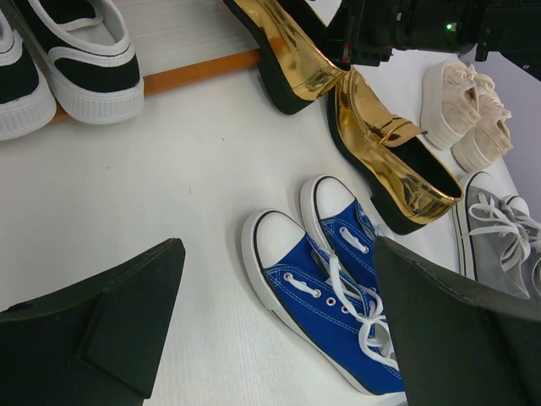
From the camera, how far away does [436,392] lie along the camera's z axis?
8.9 centimetres

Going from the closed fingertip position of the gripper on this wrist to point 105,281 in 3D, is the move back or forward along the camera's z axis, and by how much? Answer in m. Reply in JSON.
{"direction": "back", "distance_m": 0.054}

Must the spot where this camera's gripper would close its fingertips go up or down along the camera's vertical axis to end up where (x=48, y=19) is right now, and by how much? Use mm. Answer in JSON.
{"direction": "up", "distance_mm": 159}

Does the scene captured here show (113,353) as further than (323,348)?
No

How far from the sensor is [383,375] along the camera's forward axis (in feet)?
1.13

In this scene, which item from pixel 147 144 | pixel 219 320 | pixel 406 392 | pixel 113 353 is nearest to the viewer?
pixel 113 353

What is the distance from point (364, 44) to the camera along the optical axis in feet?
1.22

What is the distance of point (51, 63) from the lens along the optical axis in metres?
0.26

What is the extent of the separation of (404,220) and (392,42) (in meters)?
0.24

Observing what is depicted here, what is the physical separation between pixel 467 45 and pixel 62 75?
0.36m

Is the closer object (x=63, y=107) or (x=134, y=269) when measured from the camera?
(x=134, y=269)

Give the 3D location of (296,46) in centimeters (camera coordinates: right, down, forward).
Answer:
(2.6, -19.1, 40.1)

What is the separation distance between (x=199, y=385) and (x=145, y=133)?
0.873 ft

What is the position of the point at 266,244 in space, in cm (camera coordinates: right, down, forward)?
(-0.8, 4.2, 34.4)

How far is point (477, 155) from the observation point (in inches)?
24.88

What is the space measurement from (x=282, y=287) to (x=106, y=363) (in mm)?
259

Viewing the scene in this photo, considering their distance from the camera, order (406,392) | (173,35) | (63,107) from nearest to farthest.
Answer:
(406,392)
(63,107)
(173,35)

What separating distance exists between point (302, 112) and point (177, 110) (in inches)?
7.44

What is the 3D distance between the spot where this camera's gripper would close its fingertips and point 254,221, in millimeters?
206

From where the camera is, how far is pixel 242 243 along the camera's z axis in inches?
14.01

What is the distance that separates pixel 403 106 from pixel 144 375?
649 mm

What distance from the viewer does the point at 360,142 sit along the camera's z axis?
1.575 ft

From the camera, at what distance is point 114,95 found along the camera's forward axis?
286mm

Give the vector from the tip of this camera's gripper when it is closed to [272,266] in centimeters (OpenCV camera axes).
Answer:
(-0.3, 4.5, 19.0)

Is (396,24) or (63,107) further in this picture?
(396,24)

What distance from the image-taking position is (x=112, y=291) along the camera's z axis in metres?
0.09

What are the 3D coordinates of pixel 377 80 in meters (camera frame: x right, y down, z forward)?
(0.196, -0.234, 0.626)
